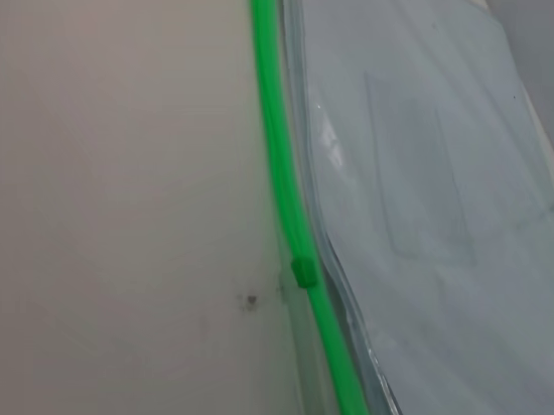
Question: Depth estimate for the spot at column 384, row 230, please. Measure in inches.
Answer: 10.8 in

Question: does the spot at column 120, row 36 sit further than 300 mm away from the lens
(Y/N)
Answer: N

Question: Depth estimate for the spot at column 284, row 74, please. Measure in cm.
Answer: 27.3 cm

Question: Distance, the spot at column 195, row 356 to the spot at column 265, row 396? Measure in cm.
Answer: 2.9 cm

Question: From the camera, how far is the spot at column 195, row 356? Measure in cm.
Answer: 19.7 cm

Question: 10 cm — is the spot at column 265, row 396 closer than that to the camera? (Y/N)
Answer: N

